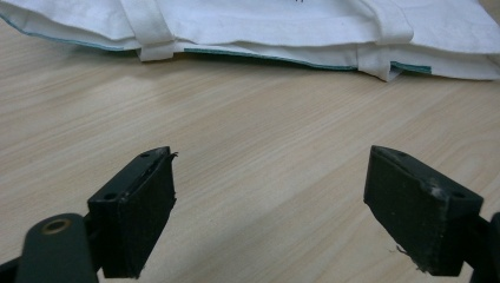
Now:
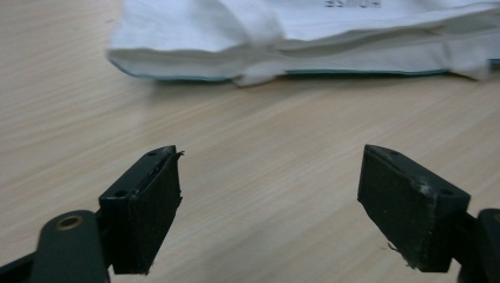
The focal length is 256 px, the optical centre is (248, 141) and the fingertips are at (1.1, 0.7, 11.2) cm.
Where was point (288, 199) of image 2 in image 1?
[238, 191]
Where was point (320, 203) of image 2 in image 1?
[270, 194]
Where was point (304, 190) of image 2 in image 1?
[255, 181]
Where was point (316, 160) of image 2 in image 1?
[268, 150]
